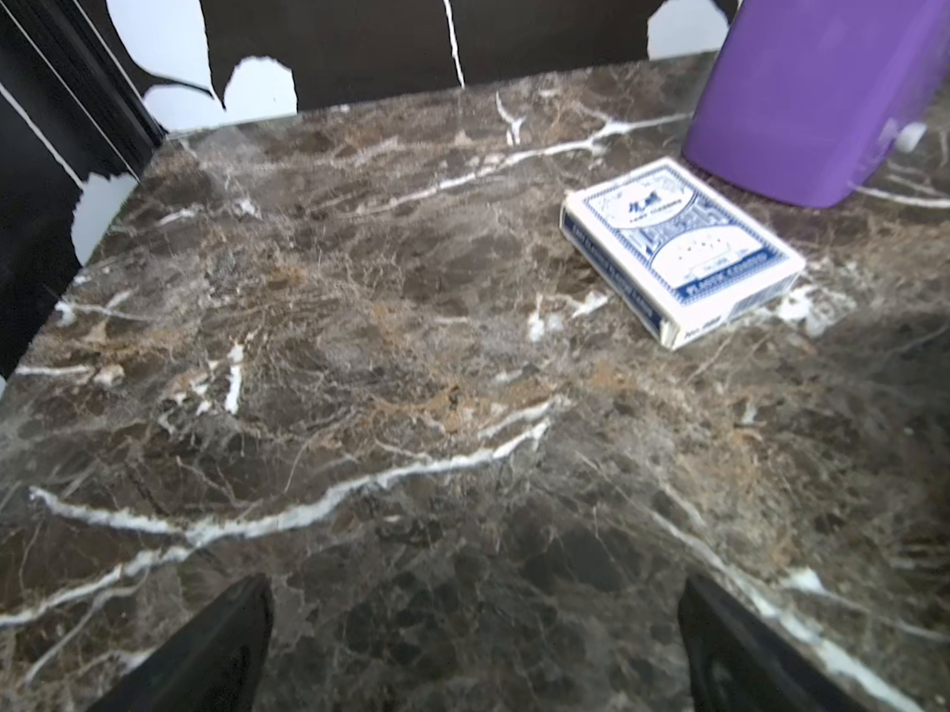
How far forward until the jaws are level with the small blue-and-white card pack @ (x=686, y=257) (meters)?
About 0.125m.
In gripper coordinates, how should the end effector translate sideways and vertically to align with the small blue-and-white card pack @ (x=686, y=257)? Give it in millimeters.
100mm right, 39mm up.
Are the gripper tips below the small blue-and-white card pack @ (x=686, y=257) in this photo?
Yes.
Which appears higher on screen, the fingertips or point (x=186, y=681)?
The fingertips.
